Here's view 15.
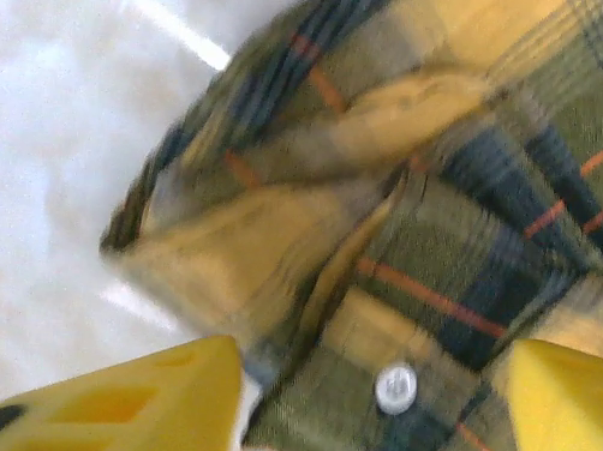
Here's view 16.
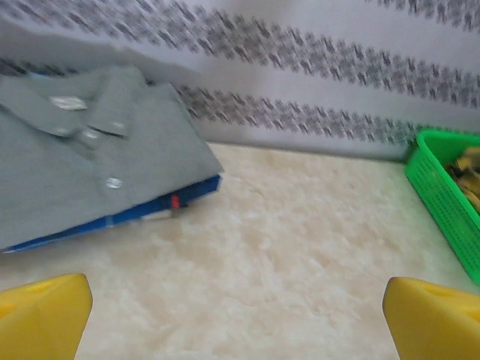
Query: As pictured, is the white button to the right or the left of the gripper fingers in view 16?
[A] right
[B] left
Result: B
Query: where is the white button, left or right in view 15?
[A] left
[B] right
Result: B
